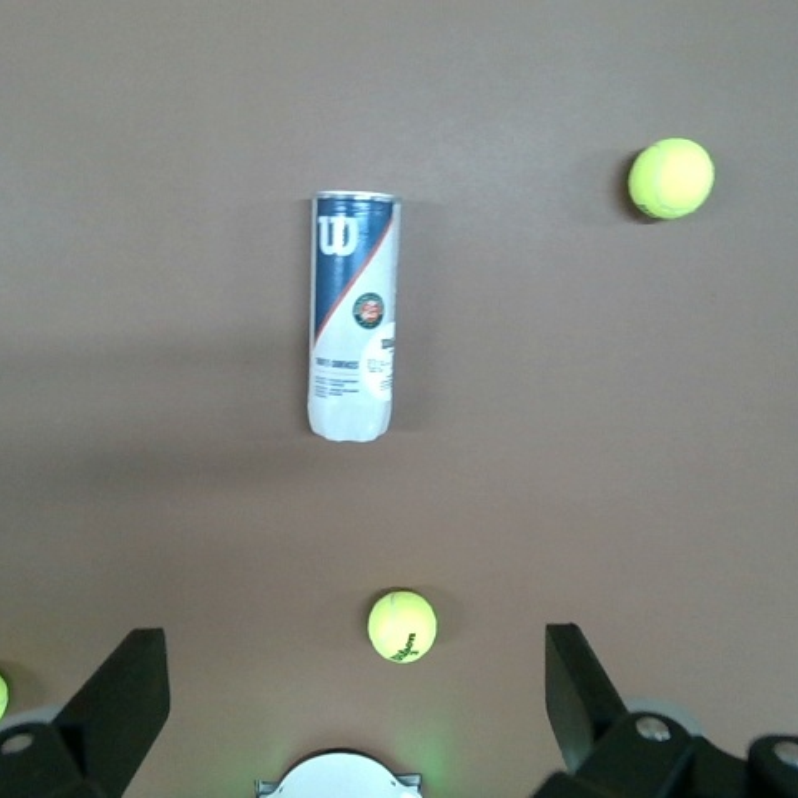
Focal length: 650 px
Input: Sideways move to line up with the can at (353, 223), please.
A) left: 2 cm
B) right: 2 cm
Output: A
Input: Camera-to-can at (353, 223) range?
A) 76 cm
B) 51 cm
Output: B
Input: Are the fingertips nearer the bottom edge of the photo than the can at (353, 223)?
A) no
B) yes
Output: B
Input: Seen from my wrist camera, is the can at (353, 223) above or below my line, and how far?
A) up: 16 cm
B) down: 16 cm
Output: A
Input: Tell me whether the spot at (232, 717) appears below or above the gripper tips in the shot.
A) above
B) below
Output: B
